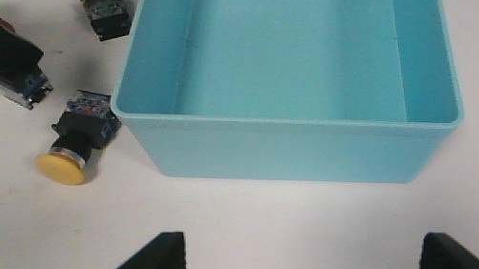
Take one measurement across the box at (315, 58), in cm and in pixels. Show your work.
Actual span: about 23.6 cm
Edge pixels: (127, 58), (450, 58)
Span in the image = 450 - 127 = 323 px
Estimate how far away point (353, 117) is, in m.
0.440
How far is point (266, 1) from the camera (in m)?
0.512
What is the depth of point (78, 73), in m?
0.458
